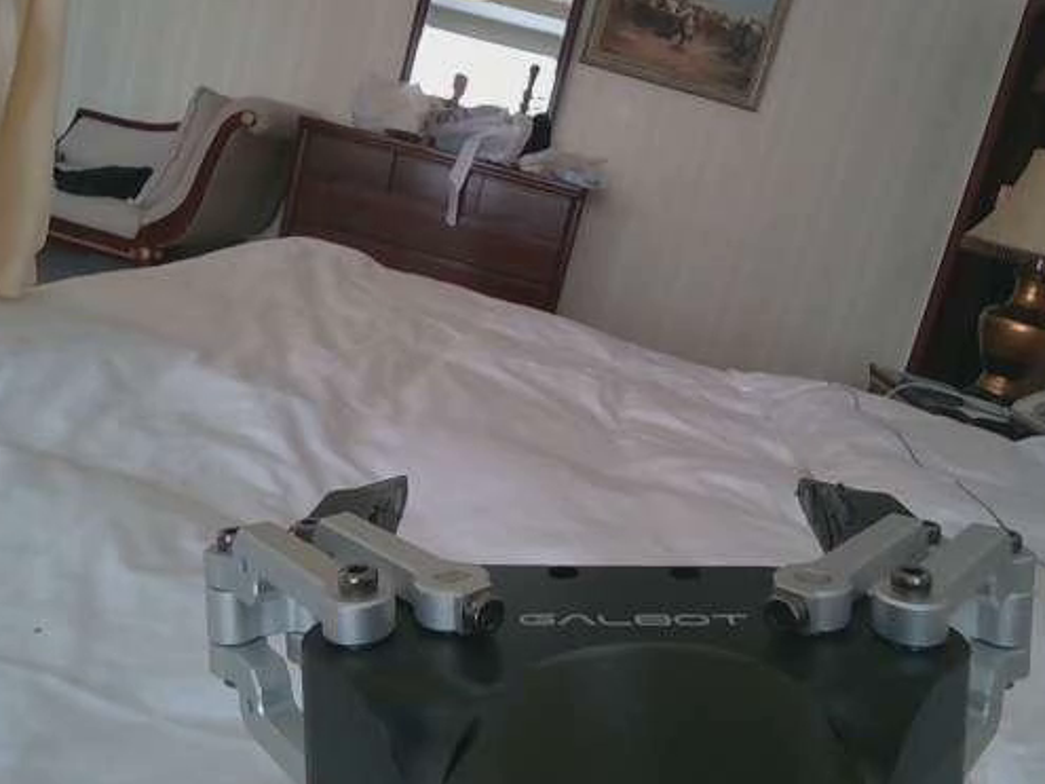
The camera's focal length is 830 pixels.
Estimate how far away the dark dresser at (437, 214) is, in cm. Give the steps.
Actual size ≈ 114.7 cm
Endpoints: (293, 176), (571, 250)
Size in pixels = √((571 − 293)² + (250 − 176)²) = 288 px
Distance from the camera = focal length × actual size / size in pixels = 830 × 114.7 / 288 = 330.6 cm
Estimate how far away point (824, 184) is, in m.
3.633
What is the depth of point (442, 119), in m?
3.397
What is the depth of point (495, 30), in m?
3.599
